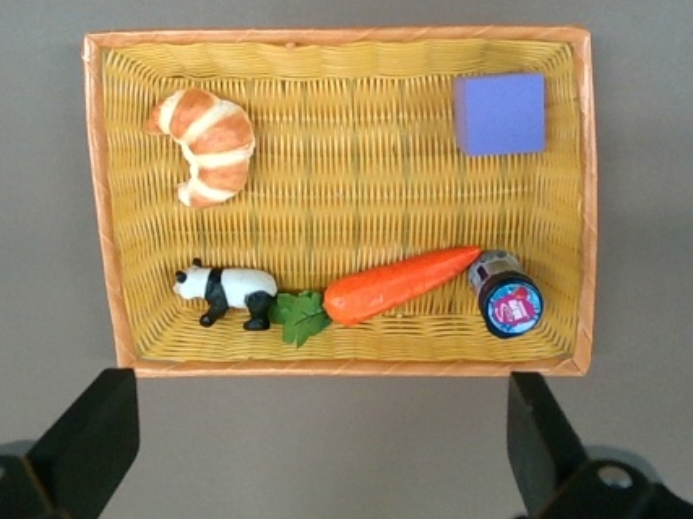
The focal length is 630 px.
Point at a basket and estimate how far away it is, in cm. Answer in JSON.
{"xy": [362, 180], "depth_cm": 56.1}
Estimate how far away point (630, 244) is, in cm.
57.2
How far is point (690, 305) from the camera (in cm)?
57.9
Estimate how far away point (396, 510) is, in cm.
61.0
